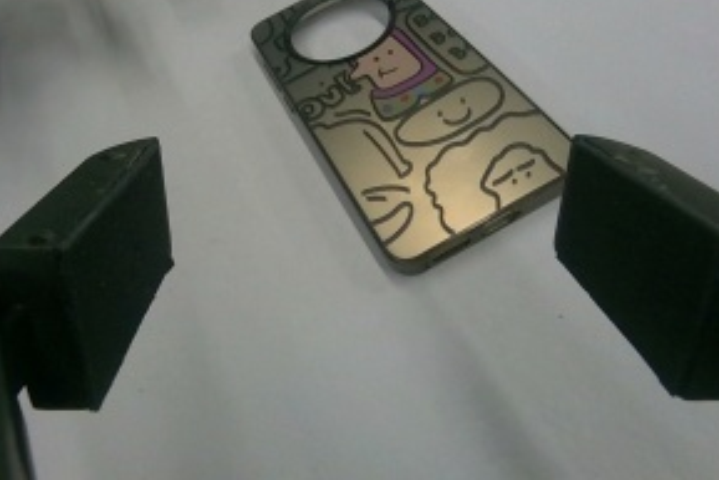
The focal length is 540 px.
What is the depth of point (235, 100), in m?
0.264
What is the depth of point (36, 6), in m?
0.386
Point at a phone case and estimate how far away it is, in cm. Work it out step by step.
Pixel: (414, 115)
Opposite edges: (326, 159), (485, 57)
Size in pixels = √((485 − 326)² + (159 − 57)²) = 189 px
True size ≈ 7.8 cm
Depth = focal length × true size / size in pixels = 540 × 7.8 / 189 = 22.3 cm
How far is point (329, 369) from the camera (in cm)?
17.1
